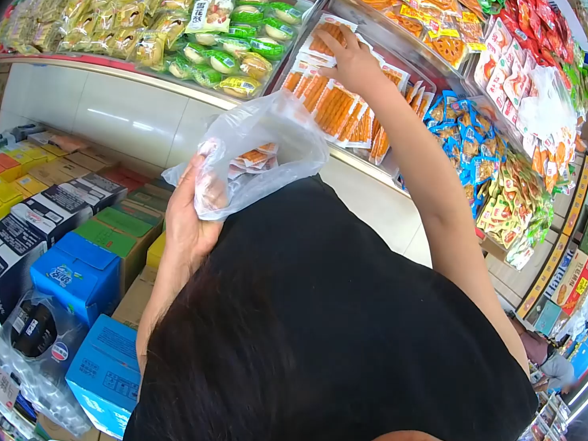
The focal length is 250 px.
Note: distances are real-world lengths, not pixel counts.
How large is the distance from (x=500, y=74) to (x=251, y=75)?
52.3 centimetres

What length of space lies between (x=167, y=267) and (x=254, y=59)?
1.252 feet

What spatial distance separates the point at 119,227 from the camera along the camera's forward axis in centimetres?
68.3

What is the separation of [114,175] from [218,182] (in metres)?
1.20

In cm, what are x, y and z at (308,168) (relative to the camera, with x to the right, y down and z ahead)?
(2.6, -9.3, 43.0)

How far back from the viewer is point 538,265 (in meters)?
1.10

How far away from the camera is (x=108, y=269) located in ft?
1.66

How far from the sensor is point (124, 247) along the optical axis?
23.68 inches

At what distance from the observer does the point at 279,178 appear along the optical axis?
35.6 cm

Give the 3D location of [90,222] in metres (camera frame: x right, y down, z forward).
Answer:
(-0.709, -0.001, 0.627)

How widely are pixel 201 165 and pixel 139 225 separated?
0.66m

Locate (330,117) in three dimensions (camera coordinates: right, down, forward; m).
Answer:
(0.064, -0.188, 0.415)

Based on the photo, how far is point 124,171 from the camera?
110.5cm

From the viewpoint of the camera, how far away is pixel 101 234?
614 millimetres

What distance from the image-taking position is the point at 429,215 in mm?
296

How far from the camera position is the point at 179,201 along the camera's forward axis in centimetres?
24.4

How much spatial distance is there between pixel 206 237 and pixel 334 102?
319 mm
